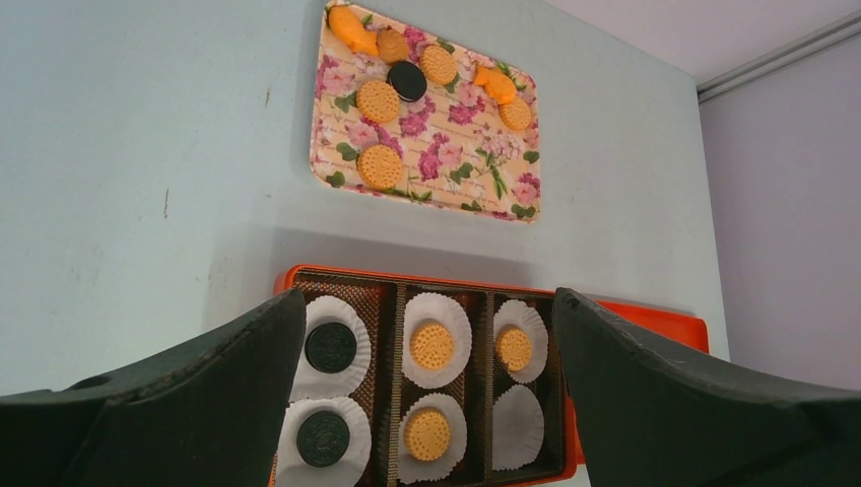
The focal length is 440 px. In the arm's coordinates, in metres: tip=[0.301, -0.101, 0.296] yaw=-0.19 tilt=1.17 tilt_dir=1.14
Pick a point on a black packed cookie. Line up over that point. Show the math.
Black packed cookie: at (407, 80)
Where the gripper would land: (274, 325)
Offset right in the picture ~ 0.120 m
Offset up in the picture ~ 0.275 m
Picture right, in the arm's axes = (cos(yaw), sin(yaw)) = (cos(-0.19), sin(-0.19)) = (0.982, -0.189)
Picture up, in the arm's axes = (-sin(yaw), cos(yaw)) = (0.189, 0.982)
Move = offset right * picture right + offset up * picture up = 0.120 * (0.982, -0.189) + 0.275 * (0.189, 0.982) = (0.170, 0.247) m
New position = tip + move = (0.301, -0.101) + (0.170, 0.247) = (0.471, 0.146) m
Length of the move = sqrt(0.170**2 + 0.247**2) = 0.300 m
Lined up before moving (within 0.02 m)? 0.300 >= 0.02, so no
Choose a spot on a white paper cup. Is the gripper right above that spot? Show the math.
White paper cup: at (315, 385)
Where the gripper would land: (274, 325)
Offset right in the picture ~ 0.036 m
Offset up in the picture ~ -0.052 m
Picture right, in the arm's axes = (cos(yaw), sin(yaw)) = (cos(-0.19), sin(-0.19)) = (0.982, -0.189)
Picture up, in the arm's axes = (-sin(yaw), cos(yaw)) = (0.189, 0.982)
Move = offset right * picture right + offset up * picture up = 0.036 * (0.982, -0.189) + (-0.052) * (0.189, 0.982) = (0.026, -0.058) m
New position = tip + move = (0.301, -0.101) + (0.026, -0.058) = (0.327, -0.159) m
Length of the move = sqrt(0.026**2 + (-0.058)**2) = 0.064 m
Lined up (within 0.02 m)? 0.064 >= 0.02, so no
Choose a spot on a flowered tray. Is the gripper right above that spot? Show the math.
Flowered tray: at (470, 159)
Where the gripper would land: (274, 325)
Offset right in the picture ~ 0.213 m
Offset up in the picture ~ 0.203 m
Picture right, in the arm's axes = (cos(yaw), sin(yaw)) = (cos(-0.19), sin(-0.19)) = (0.982, -0.189)
Picture up, in the arm's axes = (-sin(yaw), cos(yaw)) = (0.189, 0.982)
Move = offset right * picture right + offset up * picture up = 0.213 * (0.982, -0.189) + 0.203 * (0.189, 0.982) = (0.248, 0.159) m
New position = tip + move = (0.301, -0.101) + (0.248, 0.159) = (0.549, 0.058) m
Length of the move = sqrt(0.248**2 + 0.159**2) = 0.295 m
Lined up (within 0.02 m)? 0.295 >= 0.02, so no
